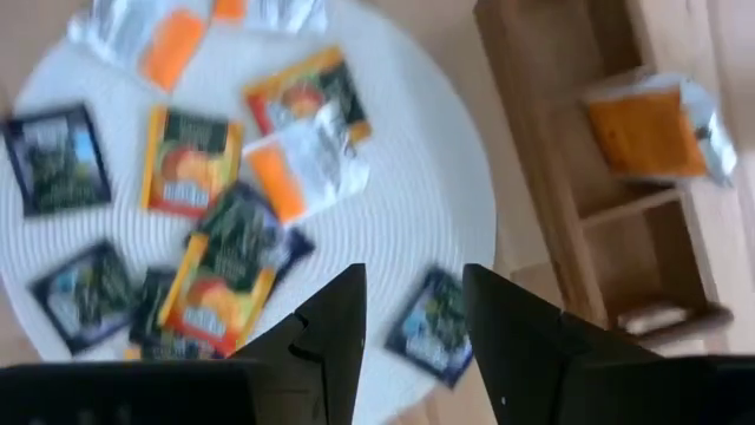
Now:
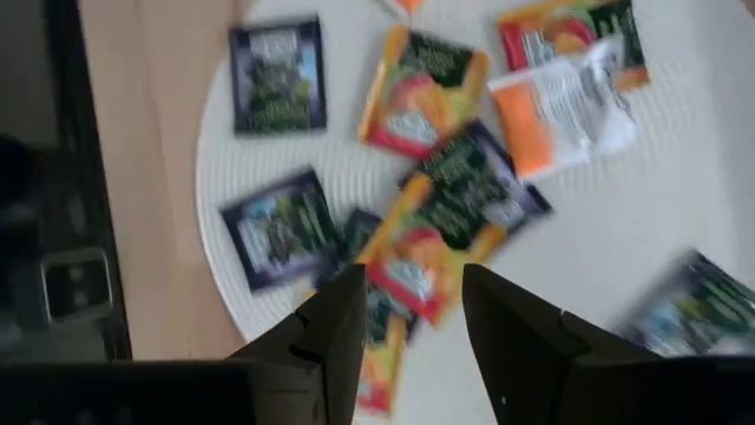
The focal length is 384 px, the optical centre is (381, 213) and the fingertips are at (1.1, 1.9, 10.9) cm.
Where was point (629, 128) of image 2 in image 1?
[362, 171]
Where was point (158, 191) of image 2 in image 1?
out of view
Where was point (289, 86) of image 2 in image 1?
[68, 169]
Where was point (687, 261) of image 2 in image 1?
[428, 272]
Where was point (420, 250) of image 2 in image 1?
[209, 298]
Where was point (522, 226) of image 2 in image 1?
[291, 264]
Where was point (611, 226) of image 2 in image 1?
[364, 253]
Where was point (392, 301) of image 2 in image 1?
[197, 343]
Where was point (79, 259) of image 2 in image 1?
out of view
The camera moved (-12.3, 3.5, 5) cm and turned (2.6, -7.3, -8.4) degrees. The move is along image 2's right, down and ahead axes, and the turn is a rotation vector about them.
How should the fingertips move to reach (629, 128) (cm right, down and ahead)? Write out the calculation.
Match in image 1: (362, 171)
Lens distortion: small
With the camera's turn undone = (362, 171) rotated by (-2.6, 7.3, 8.4) degrees = (416, 190)
Shift in x = 416 - 629 = -213 px
Pixels from centre = 416 - 381 = 35 px
Depth = (focal length × move right - pixels from centre × move ahead) / shift = (384 × (-12.3) - 35 × 5) / (-213) = (-4723.2 - 175) / (-213) = -4898.2 / (-213) = 23.0 cm
Right of the camera ≈ 15.0 cm
Down from the camera ≈ -5.2 cm
From the fingertips = (right, down, depth) - fingertips = (15.0, -5.2, 23.0) - (1.1, 1.9, 10.9) = (13.9, -7.1, 12.1) cm
Is that point where the fingertips would close? no
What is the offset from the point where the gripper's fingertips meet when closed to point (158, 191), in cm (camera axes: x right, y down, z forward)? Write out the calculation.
Match in image 1: out of view, so can't triangulate
Depth by eye ≈ 27.7 cm
Right of the camera = (x - centre x) × depth / focal length = (158 - 381) × 27.7 / 384 = -16.1 cm
Down from the camera = (y - centre y) × depth / focal length = (191 - 213) × 27.7 / 384 = -1.6 cm
From the fingertips = (right, down, depth) - fingertips = (-16.1, -1.6, 27.7) - (1.1, 1.9, 10.9) = (-17.2, -3.5, 16.8) cm
Is that point where the fingertips would close? no
